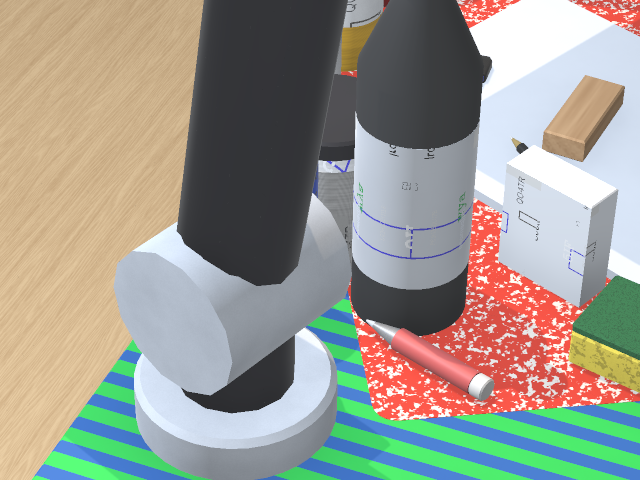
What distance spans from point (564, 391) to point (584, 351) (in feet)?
0.094

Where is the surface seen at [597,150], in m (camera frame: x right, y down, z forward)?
(0.201, -0.065, 1.372)

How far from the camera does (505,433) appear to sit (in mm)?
1156

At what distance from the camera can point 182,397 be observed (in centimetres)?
112.7

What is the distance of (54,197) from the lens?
2.799 metres

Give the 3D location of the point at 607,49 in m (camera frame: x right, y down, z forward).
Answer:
(0.224, -0.149, 1.476)

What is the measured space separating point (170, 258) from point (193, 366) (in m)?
0.071

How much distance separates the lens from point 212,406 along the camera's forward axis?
111.8cm

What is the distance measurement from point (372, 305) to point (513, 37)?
1.168 feet

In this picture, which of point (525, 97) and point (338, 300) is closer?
point (338, 300)

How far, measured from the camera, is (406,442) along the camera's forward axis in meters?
1.149

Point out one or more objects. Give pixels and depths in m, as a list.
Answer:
- block (583, 118): 1.370 m

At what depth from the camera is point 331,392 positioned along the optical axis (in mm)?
1135

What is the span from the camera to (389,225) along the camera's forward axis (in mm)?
1170

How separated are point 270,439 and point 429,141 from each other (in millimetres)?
200

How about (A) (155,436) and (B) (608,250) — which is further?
(B) (608,250)

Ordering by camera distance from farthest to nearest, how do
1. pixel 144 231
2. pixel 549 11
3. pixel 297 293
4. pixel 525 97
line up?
pixel 144 231, pixel 549 11, pixel 525 97, pixel 297 293

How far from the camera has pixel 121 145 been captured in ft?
9.522
